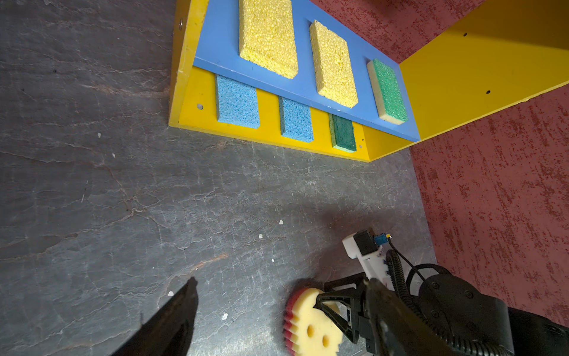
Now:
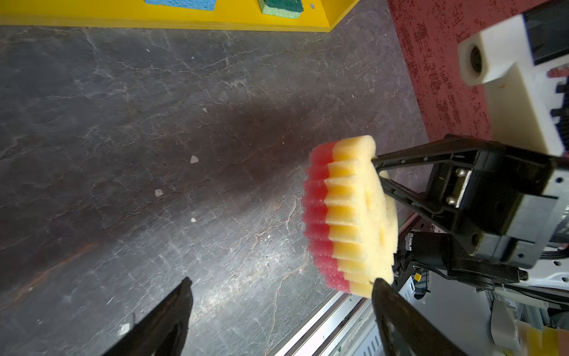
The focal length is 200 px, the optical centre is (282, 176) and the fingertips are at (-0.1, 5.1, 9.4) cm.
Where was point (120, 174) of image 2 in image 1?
[247, 219]
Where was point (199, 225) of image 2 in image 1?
[274, 265]
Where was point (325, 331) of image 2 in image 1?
out of view
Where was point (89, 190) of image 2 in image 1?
[232, 223]
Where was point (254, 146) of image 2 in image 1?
[313, 224]
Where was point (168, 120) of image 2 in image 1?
[274, 195]
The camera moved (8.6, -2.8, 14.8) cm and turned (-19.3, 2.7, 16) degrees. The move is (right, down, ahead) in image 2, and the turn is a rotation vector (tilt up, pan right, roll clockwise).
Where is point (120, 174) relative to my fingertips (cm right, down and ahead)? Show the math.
In image 1: (247, 219)
Lens distortion: small
Corrected for the turn = (247, 219) rotated by (19.3, -2.7, -16) degrees = (242, 161)
Parallax in x = 242 - 120 = 122 px
Pixels from centre = 242 - 282 = -40 px
Depth = (focal length * move right - pixels from centre * move ahead) / parallax = (200 * 8.6 - (-40) * 14.8) / 122 = (1720 - (-592)) / 122 = 2312 / 122 = 19.0 cm
Right of the camera = (x - centre x) * depth / focal length = (120 - 282) * 19.0 / 200 = -15.4 cm
Down from the camera = (y - centre y) * depth / focal length = (174 - 176) * 19.0 / 200 = -0.2 cm
Offset = (right, down, depth) - fingertips = (-15.4, -0.2, 19.0) - (-0.1, 5.1, 9.4) = (-15.3, -5.3, 9.6) cm
Would the fingertips close on that exact spot? no
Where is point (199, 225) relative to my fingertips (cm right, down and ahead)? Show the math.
In image 1: (274, 265)
Lens distortion: small
Corrected for the turn = (274, 265) rotated by (19.3, -2.7, -16) degrees = (280, 193)
Parallax in x = 280 - 199 = 81 px
Pixels from centre = 280 - 282 = -2 px
Depth = (focal length * move right - pixels from centre * move ahead) / parallax = (200 * 8.6 - (-2) * 14.8) / 81 = (1720 - (-29.6)) / 81 = 1749.6 / 81 = 21.6 cm
Right of the camera ~ -9.0 cm
Down from the camera ~ 4.9 cm
Offset = (right, down, depth) - fingertips = (-9.0, 4.9, 21.6) - (-0.1, 5.1, 9.4) = (-8.9, -0.2, 12.2) cm
Would the fingertips close on that exact spot? no
